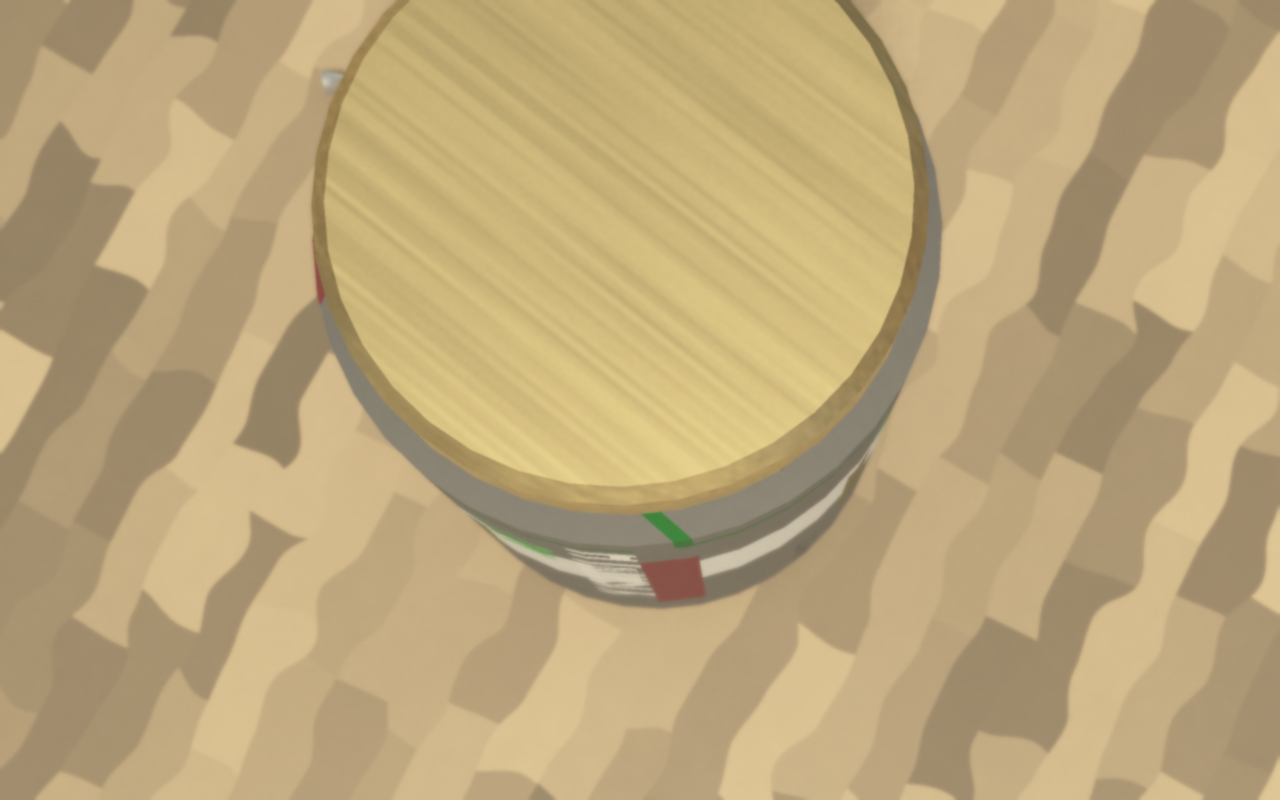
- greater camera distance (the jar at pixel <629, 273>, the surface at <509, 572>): surface at <509, 572>
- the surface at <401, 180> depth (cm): 26.6
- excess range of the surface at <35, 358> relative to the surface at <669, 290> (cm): 15.7
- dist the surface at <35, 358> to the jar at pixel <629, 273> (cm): 19.4
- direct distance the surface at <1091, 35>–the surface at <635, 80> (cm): 18.0
